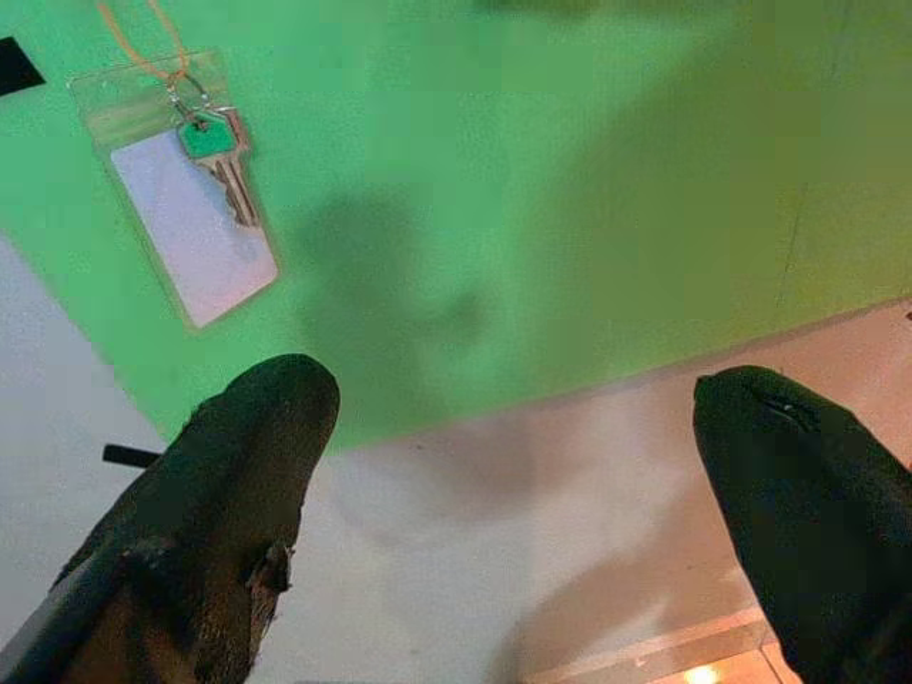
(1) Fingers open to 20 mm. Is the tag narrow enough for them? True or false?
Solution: false
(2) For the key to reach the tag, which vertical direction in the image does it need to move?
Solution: down
